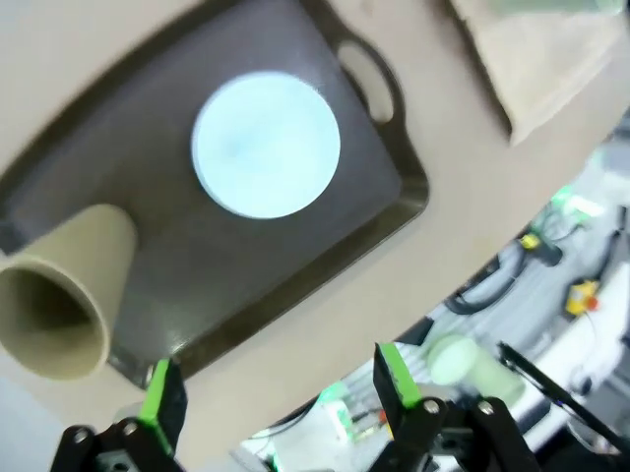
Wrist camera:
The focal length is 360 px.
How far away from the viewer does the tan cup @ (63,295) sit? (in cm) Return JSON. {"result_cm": 24.1}
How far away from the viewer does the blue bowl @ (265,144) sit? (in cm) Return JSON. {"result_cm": 26.7}
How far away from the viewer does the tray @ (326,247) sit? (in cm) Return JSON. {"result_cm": 37.4}
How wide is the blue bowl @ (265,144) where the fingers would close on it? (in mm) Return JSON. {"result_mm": 117}
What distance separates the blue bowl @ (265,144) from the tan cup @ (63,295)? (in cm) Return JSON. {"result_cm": 20.5}
